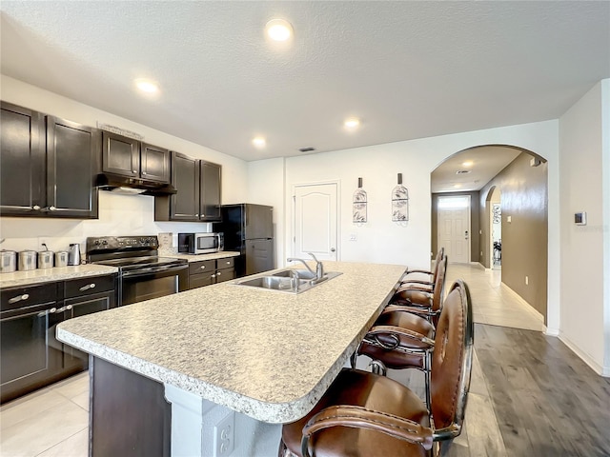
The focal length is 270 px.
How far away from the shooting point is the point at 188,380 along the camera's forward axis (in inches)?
26.6

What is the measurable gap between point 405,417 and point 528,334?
3.29 metres

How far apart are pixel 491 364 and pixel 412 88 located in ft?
8.81

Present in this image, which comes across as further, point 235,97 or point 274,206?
point 274,206

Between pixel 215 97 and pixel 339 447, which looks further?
pixel 215 97

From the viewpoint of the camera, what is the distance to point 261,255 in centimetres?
446

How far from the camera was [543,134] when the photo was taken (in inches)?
127

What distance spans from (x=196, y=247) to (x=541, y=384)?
3927mm

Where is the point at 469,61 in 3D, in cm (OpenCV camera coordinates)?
(126, -128, 205)

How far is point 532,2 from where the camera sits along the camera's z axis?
4.99 ft

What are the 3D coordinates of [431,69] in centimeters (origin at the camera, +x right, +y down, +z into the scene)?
(102, -129, 217)

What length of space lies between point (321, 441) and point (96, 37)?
103 inches

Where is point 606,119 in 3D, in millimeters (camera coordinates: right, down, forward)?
(2613, -945, 2312)

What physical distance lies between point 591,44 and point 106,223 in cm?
456

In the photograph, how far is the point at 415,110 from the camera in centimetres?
293

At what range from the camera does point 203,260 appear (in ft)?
11.4

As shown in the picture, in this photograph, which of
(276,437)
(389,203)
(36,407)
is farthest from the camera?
(389,203)

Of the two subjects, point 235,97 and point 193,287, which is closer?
point 235,97

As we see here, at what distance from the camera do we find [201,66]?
2100 millimetres

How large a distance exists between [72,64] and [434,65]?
2830 millimetres

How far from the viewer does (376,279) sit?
2086 mm

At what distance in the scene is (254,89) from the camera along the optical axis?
2453 mm

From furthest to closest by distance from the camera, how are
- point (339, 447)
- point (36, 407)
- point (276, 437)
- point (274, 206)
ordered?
point (274, 206) → point (36, 407) → point (276, 437) → point (339, 447)
